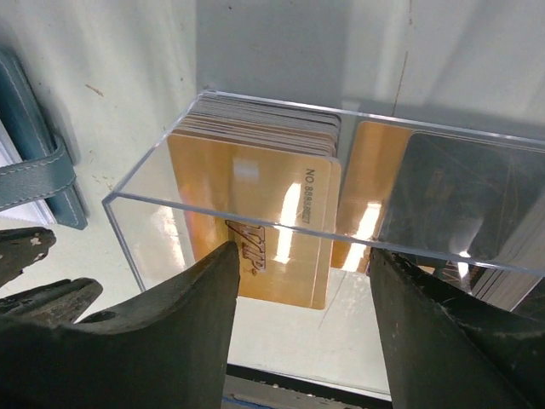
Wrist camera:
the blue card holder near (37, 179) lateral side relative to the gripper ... Left
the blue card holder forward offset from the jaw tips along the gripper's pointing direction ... 0.027 metres
